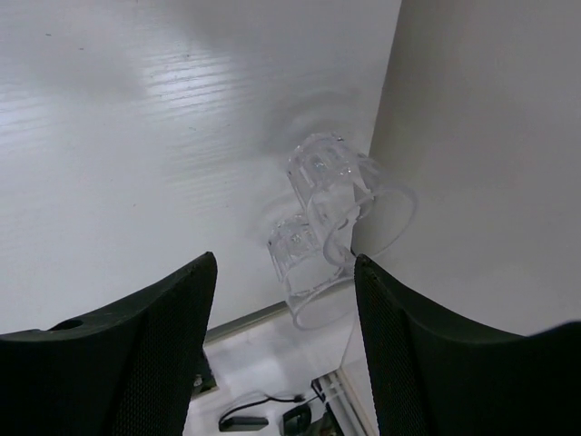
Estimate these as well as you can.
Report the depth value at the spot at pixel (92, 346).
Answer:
0.060 m
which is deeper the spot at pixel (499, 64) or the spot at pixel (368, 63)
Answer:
the spot at pixel (368, 63)
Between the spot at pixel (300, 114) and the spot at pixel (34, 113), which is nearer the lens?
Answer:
the spot at pixel (34, 113)
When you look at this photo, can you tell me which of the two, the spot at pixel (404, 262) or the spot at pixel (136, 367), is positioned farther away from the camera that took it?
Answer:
the spot at pixel (404, 262)
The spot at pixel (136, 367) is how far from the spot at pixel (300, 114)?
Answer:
0.178 m
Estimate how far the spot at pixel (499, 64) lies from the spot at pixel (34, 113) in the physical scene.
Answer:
0.226 m
